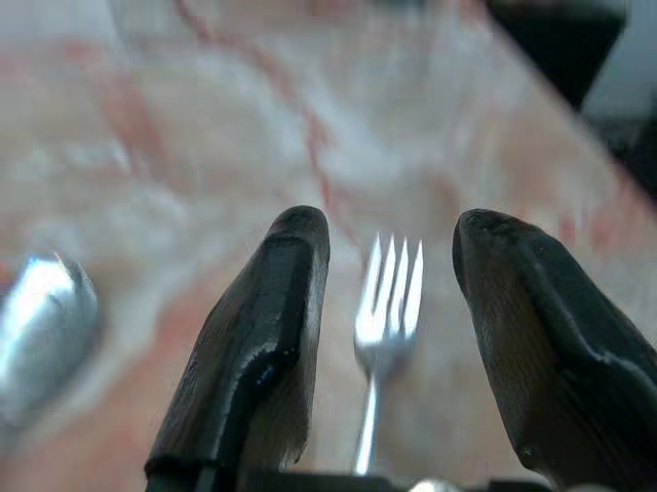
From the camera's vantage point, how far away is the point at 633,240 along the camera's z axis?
7.83 inches

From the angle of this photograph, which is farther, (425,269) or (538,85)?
(538,85)

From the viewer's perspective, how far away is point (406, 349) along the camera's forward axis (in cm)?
15.0

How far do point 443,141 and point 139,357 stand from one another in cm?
19.9

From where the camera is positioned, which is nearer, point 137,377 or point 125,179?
point 137,377

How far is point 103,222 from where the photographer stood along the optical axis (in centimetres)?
19.0

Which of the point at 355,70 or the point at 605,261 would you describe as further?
the point at 355,70

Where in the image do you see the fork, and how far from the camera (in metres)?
[386,306], 0.161 metres

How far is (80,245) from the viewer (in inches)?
7.06

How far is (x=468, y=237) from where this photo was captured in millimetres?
91

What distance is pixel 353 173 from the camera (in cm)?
22.4

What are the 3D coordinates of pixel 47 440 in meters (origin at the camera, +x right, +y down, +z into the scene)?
(-0.086, 0.061, 0.125)

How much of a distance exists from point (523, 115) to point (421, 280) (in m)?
0.174

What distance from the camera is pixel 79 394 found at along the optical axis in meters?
0.136

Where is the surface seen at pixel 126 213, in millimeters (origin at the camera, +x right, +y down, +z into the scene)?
(-95, -13, 195)

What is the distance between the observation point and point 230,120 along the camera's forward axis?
254mm

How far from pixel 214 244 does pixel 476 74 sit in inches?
9.89

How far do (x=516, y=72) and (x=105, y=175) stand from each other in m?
0.306
